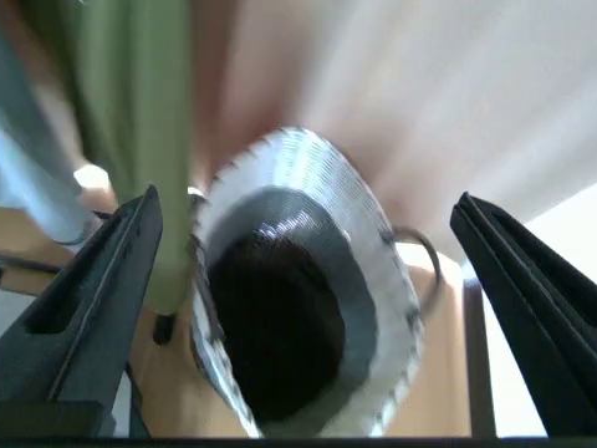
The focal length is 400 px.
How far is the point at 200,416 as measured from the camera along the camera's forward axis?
899mm

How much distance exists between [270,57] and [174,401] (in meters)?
0.748

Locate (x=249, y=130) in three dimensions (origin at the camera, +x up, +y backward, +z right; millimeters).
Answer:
(199, -862, -104)

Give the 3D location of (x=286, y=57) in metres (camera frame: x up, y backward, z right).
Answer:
(0.284, -0.698, -0.020)

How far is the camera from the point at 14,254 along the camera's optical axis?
0.965 meters

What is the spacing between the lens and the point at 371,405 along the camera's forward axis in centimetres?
66.0

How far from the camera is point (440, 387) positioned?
3.601 feet

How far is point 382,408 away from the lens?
2.032 feet

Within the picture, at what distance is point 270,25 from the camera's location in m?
0.644

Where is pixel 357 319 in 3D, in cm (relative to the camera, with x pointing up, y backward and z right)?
(-19.9, -85.6, 12.3)

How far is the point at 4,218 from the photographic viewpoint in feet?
3.241

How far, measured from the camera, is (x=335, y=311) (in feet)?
2.956

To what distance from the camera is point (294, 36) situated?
663 mm

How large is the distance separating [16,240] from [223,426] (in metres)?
0.678

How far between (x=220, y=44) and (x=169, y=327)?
640 mm
